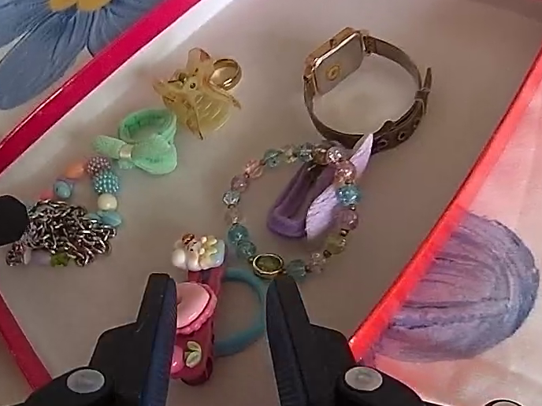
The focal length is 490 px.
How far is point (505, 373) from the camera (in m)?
0.12
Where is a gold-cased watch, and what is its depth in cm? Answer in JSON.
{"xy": [335, 58], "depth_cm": 22.1}
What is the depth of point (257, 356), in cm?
15.8
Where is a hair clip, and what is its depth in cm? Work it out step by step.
Location: (195, 94)
Opposite edges: (185, 67), (229, 115)
Apparent span = √((229 − 185)² + (115 − 67)²) = 65 px
Real span ≈ 3.3 cm
Distance from the camera = focal length × real span / apparent span = 490 × 3.3 / 65 = 24.9 cm
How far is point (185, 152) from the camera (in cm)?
23.7
